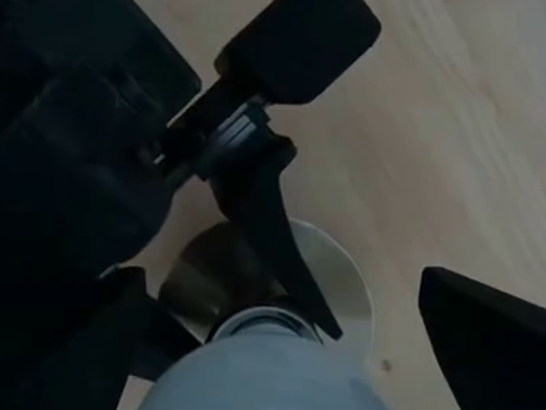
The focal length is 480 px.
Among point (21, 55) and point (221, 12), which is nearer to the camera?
point (21, 55)

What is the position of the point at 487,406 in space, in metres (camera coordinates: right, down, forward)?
(0.037, 0.035, 0.085)

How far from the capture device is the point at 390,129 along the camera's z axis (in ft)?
0.84

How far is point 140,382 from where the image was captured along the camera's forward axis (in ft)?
0.82

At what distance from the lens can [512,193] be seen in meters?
0.26

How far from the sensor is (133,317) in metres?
0.10

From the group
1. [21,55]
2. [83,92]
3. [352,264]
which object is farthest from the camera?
[352,264]

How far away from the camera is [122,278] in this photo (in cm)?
9.5

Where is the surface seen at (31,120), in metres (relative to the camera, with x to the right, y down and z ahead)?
(-0.038, -0.013, 0.072)

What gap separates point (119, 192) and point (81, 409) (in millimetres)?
36

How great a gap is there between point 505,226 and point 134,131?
0.23 metres

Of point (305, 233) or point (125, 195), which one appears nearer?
point (125, 195)

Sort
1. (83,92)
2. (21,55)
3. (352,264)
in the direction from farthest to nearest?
(352,264), (21,55), (83,92)

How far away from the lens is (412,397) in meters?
0.26

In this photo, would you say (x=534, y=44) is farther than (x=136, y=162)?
Yes

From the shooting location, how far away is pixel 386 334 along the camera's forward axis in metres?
0.26

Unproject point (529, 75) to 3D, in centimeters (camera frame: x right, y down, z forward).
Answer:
(13.3, -6.7, 25.8)

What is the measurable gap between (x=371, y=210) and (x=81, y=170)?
195mm

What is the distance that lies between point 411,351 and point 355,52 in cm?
17.3

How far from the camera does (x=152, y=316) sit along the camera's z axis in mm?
156

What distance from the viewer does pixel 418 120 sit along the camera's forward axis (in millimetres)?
256

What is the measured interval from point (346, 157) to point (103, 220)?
187mm

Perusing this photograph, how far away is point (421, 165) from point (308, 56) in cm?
13.7
